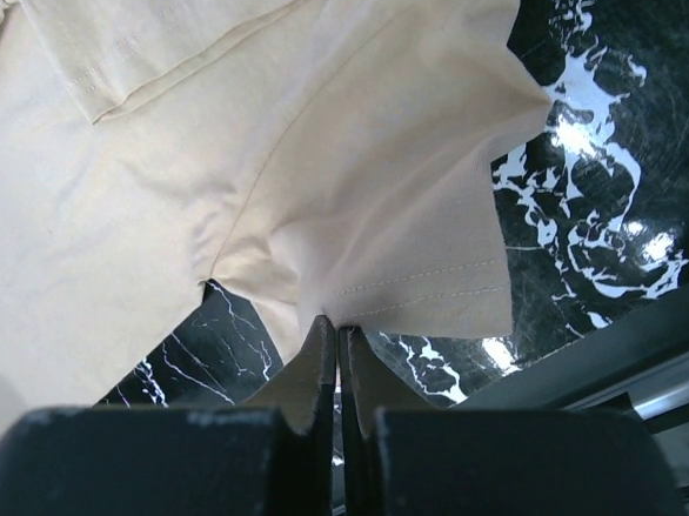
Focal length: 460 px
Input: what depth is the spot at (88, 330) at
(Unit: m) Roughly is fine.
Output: 0.34 m.
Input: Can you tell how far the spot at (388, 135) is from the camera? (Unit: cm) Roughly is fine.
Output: 21 cm.
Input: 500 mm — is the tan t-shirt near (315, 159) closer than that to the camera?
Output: Yes.
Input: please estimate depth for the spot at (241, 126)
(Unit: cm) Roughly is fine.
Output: 24 cm.
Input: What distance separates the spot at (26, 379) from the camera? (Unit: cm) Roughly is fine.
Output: 40 cm.
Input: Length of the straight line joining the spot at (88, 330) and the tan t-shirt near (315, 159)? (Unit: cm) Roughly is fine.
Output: 24 cm.
